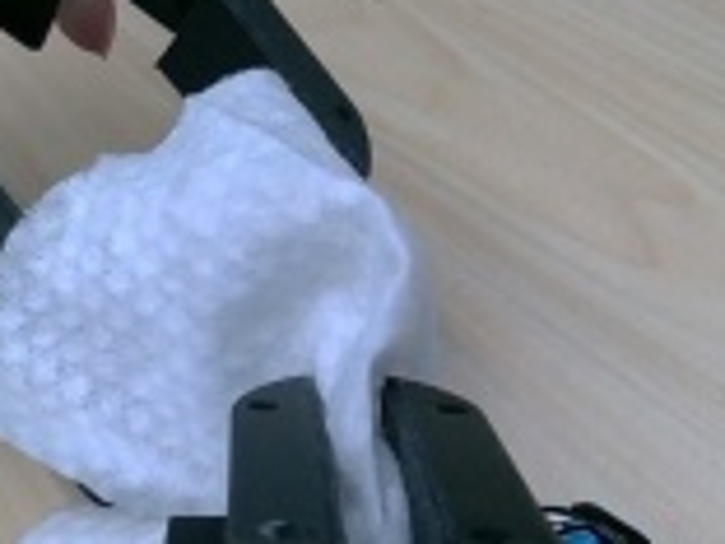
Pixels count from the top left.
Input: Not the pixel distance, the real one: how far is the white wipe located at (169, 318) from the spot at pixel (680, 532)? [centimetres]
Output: 12.4
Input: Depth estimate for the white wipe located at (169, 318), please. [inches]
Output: 3.7
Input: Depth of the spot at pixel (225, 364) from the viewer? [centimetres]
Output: 9.8
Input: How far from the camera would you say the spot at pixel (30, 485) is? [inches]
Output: 8.0
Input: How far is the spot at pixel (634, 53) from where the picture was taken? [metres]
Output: 0.292
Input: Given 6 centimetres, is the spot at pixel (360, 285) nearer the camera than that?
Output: No.
